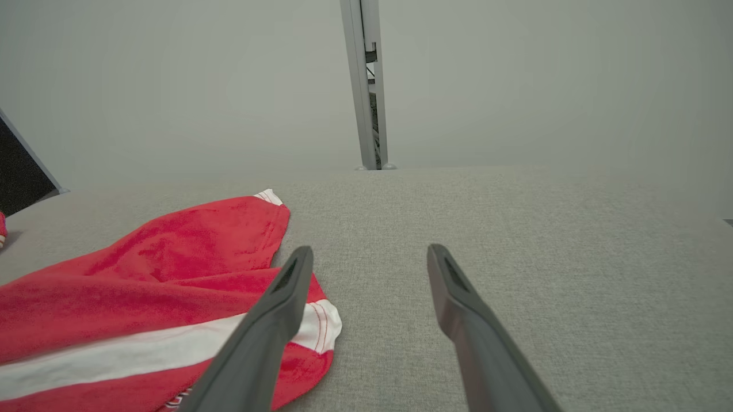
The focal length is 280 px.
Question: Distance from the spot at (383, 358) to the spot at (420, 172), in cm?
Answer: My estimate is 27.6 centimeters.

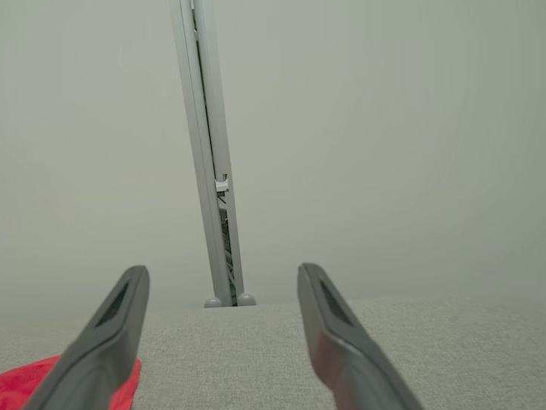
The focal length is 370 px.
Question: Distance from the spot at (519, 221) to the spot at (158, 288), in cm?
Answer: My estimate is 72.3 centimeters.

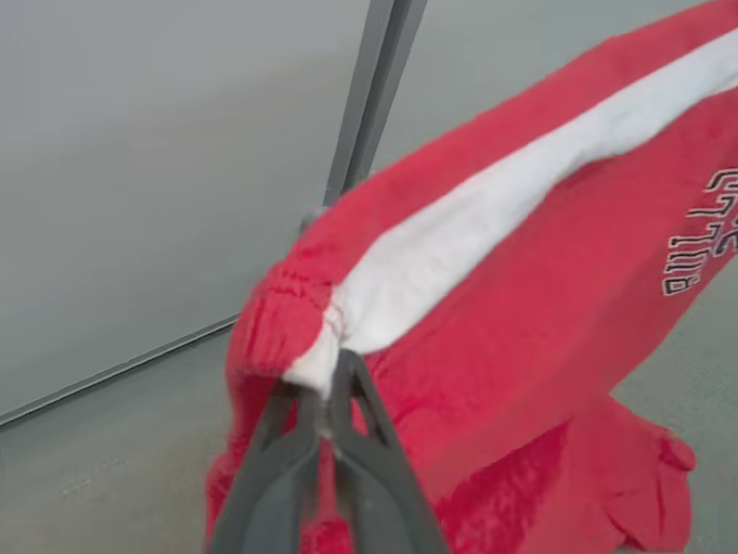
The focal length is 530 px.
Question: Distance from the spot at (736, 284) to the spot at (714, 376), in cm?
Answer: My estimate is 14.6 centimeters.

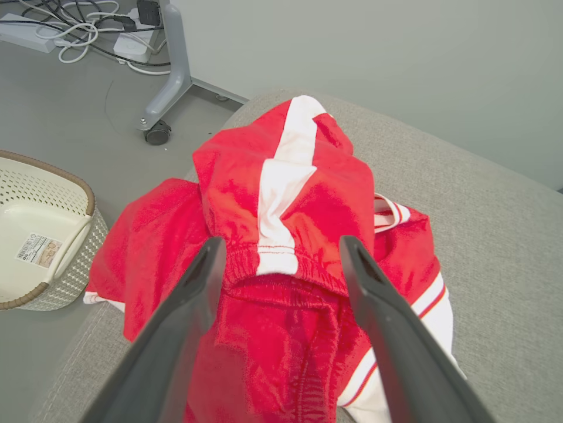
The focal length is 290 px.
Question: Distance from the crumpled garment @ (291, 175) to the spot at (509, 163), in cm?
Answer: My estimate is 65.1 centimeters.

